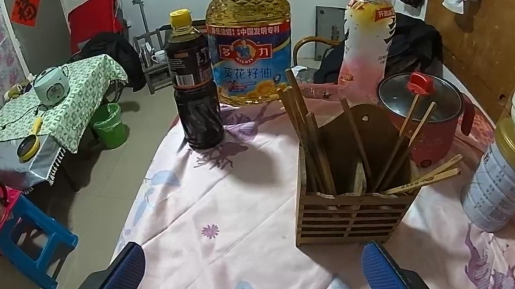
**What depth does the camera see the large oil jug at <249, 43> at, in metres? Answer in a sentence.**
The camera sees the large oil jug at <249, 43> at a depth of 0.441 metres.

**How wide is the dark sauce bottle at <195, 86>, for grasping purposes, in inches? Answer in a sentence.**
The dark sauce bottle at <195, 86> has a width of 2.8 inches.

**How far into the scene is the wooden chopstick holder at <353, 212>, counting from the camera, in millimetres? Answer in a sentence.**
The depth of the wooden chopstick holder at <353, 212> is 303 millimetres.

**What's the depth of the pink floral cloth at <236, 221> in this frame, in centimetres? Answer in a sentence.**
The z-distance from the camera to the pink floral cloth at <236, 221> is 40.5 centimetres.

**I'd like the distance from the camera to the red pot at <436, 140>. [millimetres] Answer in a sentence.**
From where the picture was taken, the red pot at <436, 140> is about 375 millimetres away.

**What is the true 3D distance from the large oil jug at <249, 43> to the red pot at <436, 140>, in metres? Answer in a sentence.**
The 3D distance between the large oil jug at <249, 43> and the red pot at <436, 140> comes to 0.368 metres.

